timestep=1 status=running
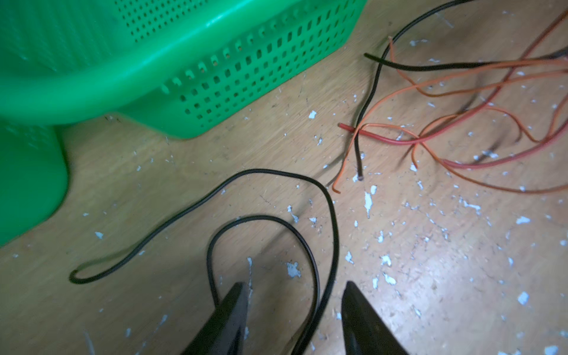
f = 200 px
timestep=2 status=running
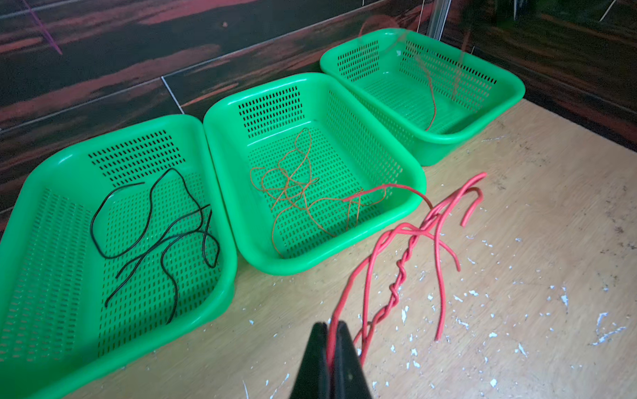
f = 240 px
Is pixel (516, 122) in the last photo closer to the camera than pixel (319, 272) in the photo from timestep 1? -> No.
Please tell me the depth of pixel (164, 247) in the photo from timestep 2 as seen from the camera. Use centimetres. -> 39.8
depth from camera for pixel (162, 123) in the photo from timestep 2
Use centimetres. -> 44.6
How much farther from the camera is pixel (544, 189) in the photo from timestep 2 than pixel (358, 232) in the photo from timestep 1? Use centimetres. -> 25.6
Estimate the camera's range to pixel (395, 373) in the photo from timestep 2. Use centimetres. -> 28.0
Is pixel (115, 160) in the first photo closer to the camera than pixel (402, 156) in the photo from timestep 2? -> Yes.
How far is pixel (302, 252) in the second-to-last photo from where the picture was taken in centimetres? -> 14.6
